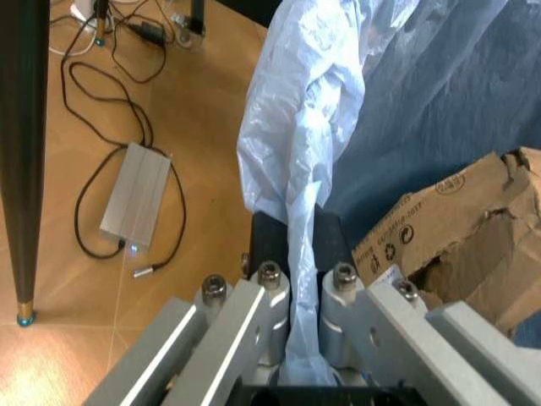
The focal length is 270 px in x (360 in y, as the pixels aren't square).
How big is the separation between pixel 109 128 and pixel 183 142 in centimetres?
24.3

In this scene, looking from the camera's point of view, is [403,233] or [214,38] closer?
[403,233]

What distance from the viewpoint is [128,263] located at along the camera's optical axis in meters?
0.772

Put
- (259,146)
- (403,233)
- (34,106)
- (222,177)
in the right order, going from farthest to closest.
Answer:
(222,177)
(34,106)
(403,233)
(259,146)

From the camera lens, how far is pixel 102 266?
739 mm

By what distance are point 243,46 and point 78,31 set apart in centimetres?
73.3

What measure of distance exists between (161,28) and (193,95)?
277mm

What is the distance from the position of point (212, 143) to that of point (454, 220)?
100.4 cm

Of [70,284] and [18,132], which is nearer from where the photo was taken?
[18,132]

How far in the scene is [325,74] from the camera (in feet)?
0.331

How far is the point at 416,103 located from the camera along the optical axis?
0.175 meters

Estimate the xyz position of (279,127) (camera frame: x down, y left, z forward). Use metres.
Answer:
(-0.022, -0.004, 0.103)

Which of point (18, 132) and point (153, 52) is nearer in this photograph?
point (18, 132)

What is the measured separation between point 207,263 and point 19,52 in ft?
2.195

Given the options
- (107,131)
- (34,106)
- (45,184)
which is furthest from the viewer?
(107,131)

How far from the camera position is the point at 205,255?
89.4 centimetres

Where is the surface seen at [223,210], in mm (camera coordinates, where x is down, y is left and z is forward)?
(11, 164, 992)

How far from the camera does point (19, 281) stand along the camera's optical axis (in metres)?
0.504

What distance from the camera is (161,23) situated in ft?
3.875

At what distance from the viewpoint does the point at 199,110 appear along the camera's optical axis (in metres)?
1.114

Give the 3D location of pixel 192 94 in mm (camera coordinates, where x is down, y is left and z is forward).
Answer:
(-349, 318, 1130)

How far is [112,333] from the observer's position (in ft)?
2.268

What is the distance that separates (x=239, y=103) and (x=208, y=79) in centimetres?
15.6
